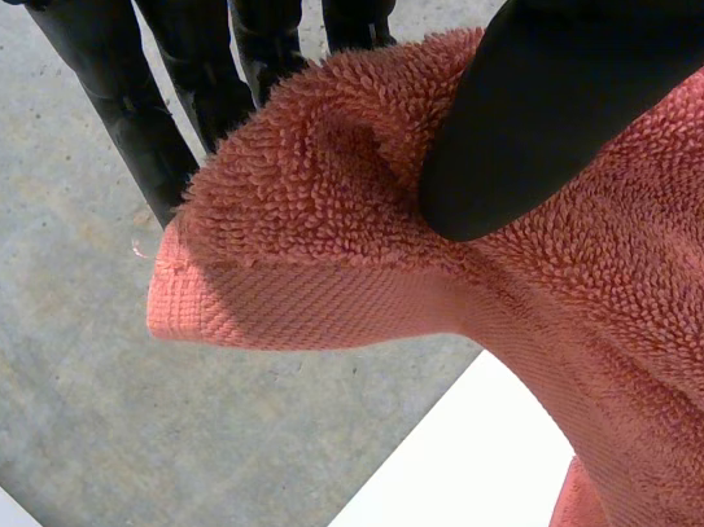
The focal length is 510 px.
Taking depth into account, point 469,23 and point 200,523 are 70 centimeters apart.
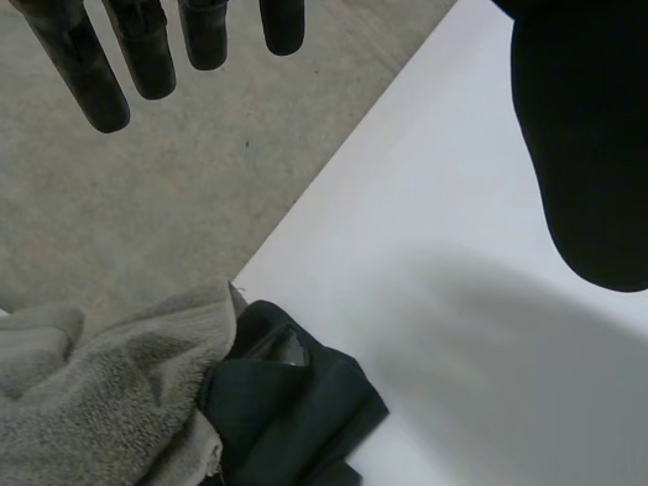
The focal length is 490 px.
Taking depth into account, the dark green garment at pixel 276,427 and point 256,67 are 47 centimeters apart.
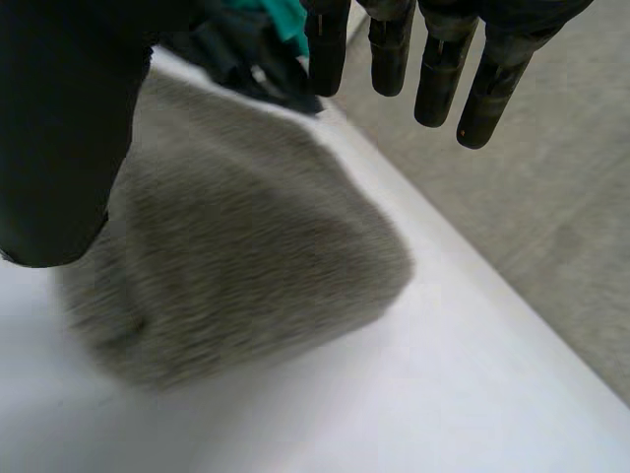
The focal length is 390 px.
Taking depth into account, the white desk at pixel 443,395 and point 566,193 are 47 centimeters apart.
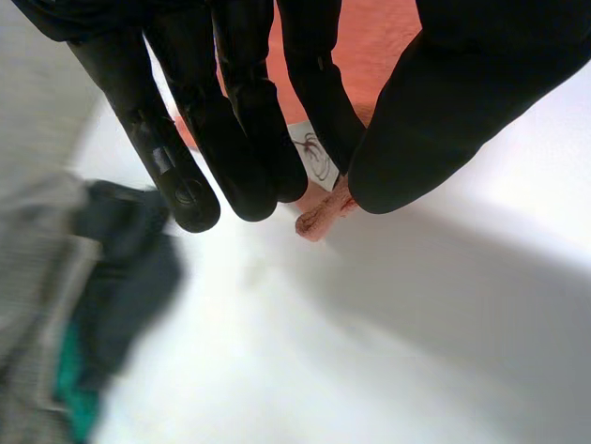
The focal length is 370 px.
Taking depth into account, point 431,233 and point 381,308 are 6 centimeters apart.
